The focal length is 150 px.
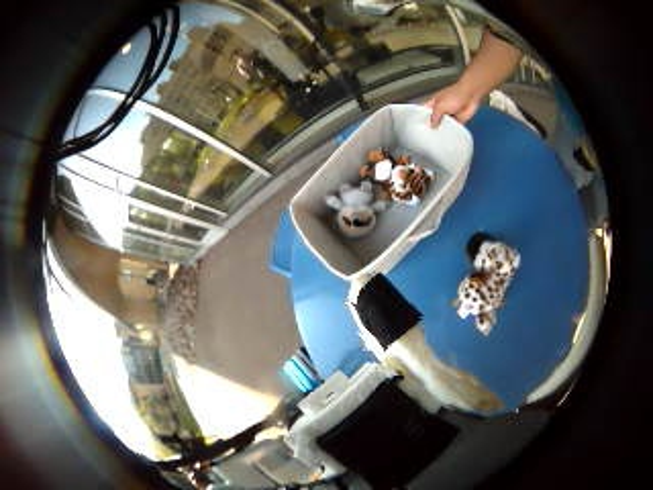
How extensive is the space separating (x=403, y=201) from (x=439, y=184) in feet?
0.332

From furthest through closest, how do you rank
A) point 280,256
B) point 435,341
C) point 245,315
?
point 245,315 → point 280,256 → point 435,341

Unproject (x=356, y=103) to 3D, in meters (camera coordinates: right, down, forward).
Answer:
(0.301, -1.356, 1.187)

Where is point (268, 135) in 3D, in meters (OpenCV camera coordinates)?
(-0.596, -1.104, 1.378)

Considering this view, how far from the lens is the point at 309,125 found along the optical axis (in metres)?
1.372

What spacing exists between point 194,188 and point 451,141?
100.24 inches

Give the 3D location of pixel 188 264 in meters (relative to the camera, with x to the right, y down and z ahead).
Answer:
(-3.930, 0.669, 3.532)

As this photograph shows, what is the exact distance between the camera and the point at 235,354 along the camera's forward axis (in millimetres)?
1788

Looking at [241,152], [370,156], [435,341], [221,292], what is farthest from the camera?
[221,292]

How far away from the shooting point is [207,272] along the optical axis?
2855 mm

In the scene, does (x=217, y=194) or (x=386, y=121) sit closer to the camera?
(x=386, y=121)

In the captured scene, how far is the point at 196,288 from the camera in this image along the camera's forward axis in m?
3.112

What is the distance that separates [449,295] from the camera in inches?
10.26

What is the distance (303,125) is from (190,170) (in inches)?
56.84

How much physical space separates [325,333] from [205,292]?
142.38 inches

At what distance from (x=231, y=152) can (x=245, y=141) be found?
0.184 meters

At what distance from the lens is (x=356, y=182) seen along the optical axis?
386 mm

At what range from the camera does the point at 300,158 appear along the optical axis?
152.8 cm

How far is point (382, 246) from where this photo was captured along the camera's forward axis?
33.3 cm

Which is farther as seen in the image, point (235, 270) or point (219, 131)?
point (235, 270)

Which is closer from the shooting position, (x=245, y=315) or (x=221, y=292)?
(x=245, y=315)

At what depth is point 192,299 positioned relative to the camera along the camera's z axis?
3046 mm

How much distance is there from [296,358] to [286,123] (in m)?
1.838
